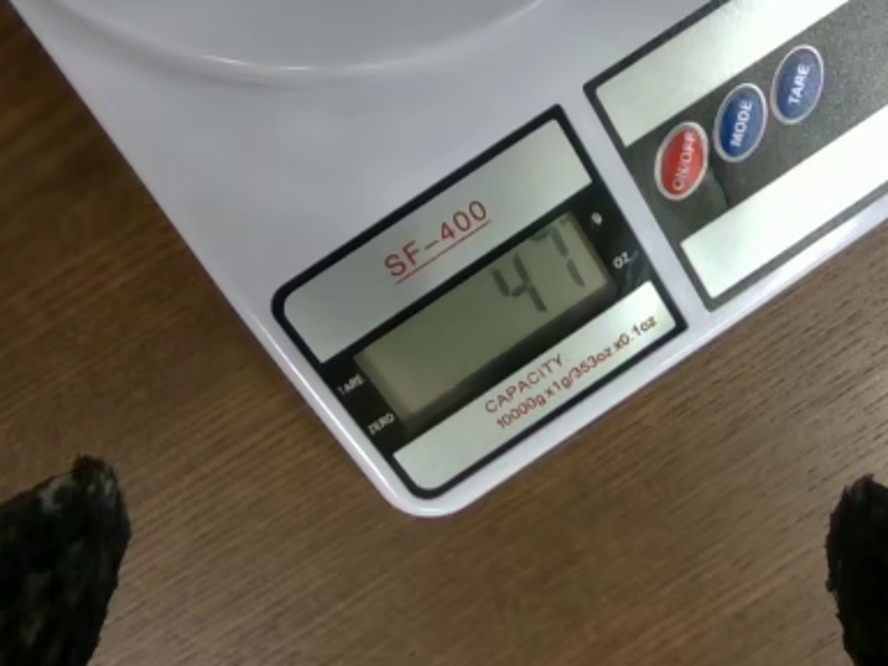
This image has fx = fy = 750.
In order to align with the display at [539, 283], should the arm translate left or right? Pretty sure it's right.
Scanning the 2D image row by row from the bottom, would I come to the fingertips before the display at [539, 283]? Yes.
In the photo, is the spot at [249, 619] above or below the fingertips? The spot at [249, 619] appears below the fingertips in the photo.
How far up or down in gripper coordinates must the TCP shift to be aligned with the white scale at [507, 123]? You'd move 3.0 cm up.
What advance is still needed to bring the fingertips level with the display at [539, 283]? About 6.4 cm, forward only.
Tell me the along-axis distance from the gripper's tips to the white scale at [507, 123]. Still 7.0 cm.
